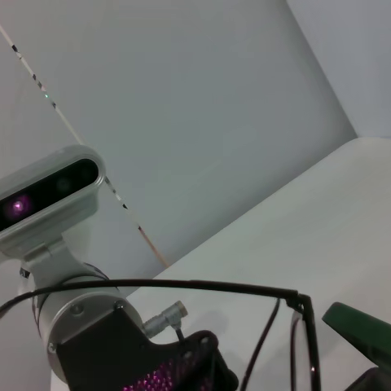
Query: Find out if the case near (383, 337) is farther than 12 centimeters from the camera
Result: yes
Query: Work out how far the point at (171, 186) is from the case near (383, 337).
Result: Straight line: 47.7 centimeters.
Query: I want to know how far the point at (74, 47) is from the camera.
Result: Approximately 66.0 centimeters.
